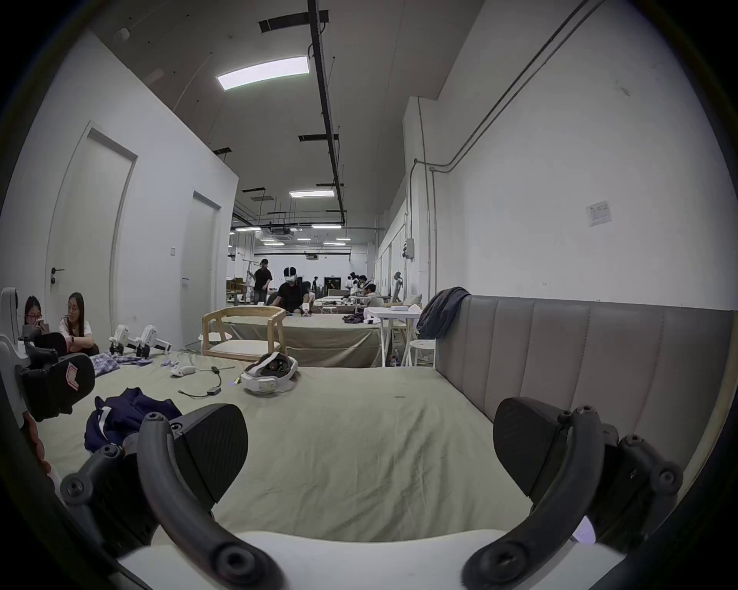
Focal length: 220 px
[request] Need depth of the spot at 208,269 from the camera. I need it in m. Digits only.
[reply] 3.07
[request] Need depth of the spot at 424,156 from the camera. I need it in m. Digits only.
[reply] 3.72
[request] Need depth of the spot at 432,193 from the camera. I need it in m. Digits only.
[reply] 3.75
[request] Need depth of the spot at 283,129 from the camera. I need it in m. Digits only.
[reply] 4.38
